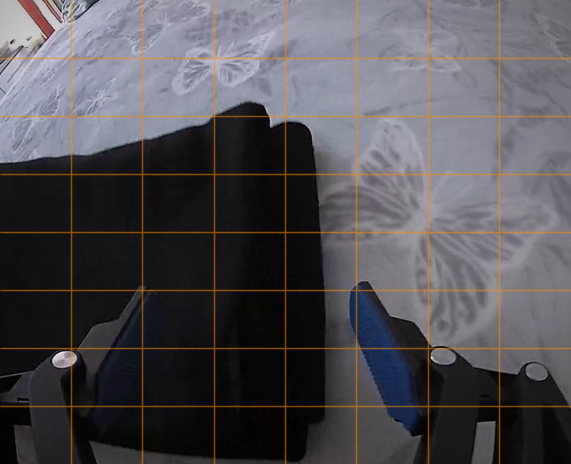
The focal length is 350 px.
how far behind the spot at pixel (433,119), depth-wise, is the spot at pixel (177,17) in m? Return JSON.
{"answer_m": 0.226}

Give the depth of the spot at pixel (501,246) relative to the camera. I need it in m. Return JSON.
{"answer_m": 0.148}

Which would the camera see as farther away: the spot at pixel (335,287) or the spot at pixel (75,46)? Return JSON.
{"answer": "spot at pixel (75,46)"}

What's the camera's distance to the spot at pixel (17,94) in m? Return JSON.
{"answer_m": 0.544}

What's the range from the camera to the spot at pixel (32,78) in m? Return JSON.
{"answer_m": 0.554}

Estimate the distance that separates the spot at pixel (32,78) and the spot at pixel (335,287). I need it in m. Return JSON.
{"answer_m": 0.775}

